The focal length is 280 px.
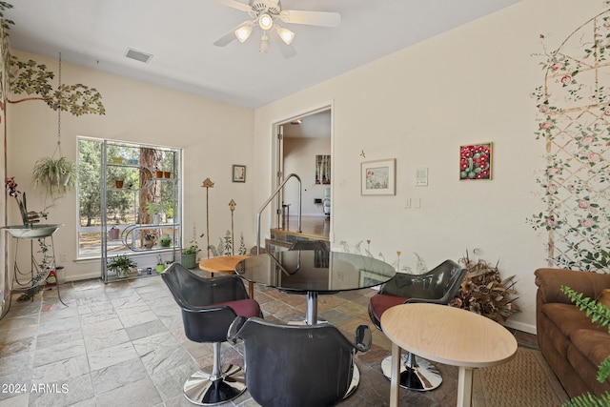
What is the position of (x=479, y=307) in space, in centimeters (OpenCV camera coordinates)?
(162, 96, 257)

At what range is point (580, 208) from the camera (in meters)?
2.30

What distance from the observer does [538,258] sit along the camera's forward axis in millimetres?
2482

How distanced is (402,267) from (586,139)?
2.05 metres

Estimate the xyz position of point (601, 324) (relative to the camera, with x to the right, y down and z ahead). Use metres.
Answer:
(0.74, 0.30, 0.69)

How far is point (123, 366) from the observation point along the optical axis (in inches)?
81.6

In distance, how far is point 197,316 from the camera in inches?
66.1

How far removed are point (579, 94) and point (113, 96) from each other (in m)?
5.53

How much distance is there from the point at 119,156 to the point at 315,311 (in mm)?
4064

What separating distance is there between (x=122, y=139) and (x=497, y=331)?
503cm

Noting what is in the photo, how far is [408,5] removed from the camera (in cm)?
260

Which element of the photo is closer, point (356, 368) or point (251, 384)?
point (251, 384)

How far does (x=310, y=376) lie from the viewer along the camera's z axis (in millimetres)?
1158

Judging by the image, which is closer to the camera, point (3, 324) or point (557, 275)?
point (557, 275)

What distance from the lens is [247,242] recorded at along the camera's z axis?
5.80m

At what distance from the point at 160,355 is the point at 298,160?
8.42 meters

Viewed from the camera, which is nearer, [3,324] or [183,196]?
[3,324]

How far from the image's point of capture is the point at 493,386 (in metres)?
1.88

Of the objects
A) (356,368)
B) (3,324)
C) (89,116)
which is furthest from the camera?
(89,116)

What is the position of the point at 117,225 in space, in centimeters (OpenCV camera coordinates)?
(-296, 35, 439)

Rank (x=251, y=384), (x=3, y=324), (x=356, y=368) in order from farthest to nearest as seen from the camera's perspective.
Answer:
(x=3, y=324) → (x=356, y=368) → (x=251, y=384)

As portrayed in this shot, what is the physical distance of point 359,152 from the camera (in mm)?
3902

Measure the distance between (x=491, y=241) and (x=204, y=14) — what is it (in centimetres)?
361
